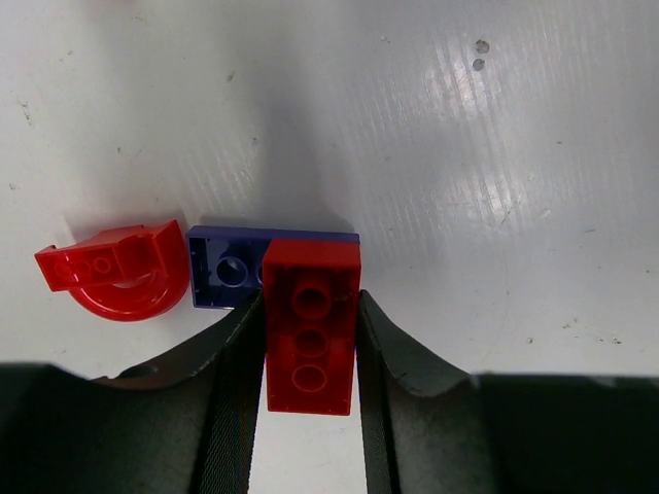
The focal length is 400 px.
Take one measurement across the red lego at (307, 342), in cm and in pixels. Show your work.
Actual size: about 6.5 cm
Edge pixels: (305, 412), (312, 241)
Apparent size = sqrt((312 - 305)^2 + (412 - 241)^2) = 171 px
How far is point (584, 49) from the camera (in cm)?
12.9
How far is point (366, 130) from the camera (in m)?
0.142
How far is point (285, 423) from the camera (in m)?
0.198
